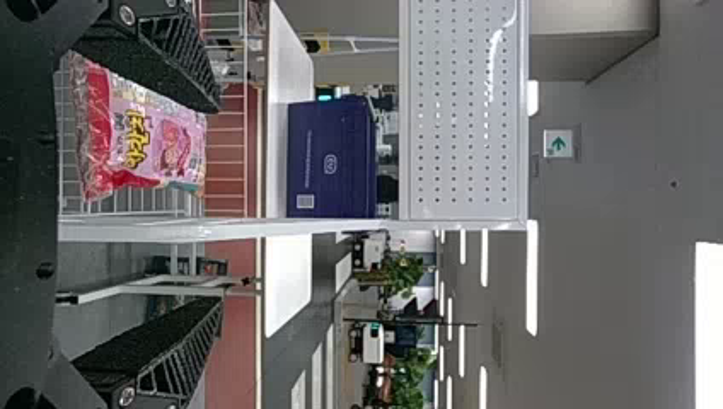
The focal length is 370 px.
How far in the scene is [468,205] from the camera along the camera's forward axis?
544 millimetres

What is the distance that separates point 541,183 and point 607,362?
1.862 meters

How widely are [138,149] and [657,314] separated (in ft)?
8.587

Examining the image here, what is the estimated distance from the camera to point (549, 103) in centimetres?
365.7

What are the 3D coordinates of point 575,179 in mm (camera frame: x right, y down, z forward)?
(1750, -194, 3092)

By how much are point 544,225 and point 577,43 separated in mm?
2023

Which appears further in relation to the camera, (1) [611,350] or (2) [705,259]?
(1) [611,350]

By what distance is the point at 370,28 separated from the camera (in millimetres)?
2266

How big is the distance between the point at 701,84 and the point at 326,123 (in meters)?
1.823

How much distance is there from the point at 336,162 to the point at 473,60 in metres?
0.928

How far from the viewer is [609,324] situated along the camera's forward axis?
101.10 inches

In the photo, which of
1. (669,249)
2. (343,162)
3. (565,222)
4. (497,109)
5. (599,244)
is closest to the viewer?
(497,109)

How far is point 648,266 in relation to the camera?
214.3cm

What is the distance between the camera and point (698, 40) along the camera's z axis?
70.88 inches

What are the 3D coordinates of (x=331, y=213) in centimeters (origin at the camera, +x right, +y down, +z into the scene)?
(-13.6, 4.2, 142.7)

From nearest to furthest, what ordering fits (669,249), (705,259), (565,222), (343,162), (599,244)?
1. (343,162)
2. (705,259)
3. (669,249)
4. (599,244)
5. (565,222)

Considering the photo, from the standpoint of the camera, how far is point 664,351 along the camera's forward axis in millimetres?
2021

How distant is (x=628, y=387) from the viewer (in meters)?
2.340

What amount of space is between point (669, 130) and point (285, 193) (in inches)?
81.29

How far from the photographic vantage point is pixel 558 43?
224.0cm

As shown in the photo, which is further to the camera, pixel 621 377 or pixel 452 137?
pixel 621 377

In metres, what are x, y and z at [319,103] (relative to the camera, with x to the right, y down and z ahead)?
(-0.186, -0.393, 1.456)

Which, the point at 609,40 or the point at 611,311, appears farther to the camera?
the point at 611,311
